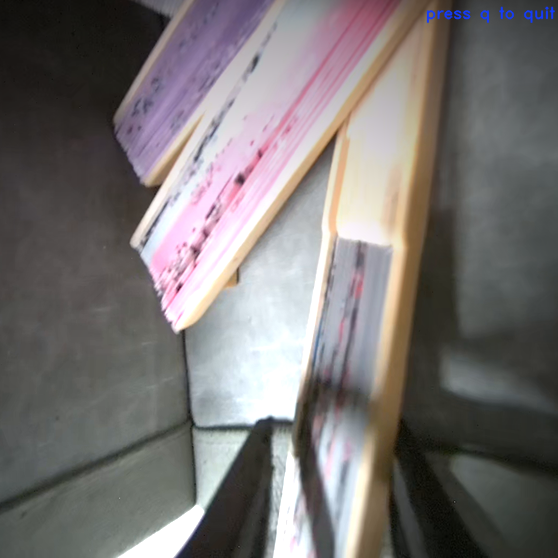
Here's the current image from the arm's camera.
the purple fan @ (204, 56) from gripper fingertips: 10.9 cm
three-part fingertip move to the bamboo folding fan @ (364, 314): 0.8 cm to the right, then 3.4 cm up, then 0.5 cm forward
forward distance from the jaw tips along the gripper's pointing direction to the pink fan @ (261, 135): 3.7 cm
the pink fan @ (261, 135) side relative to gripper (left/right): left
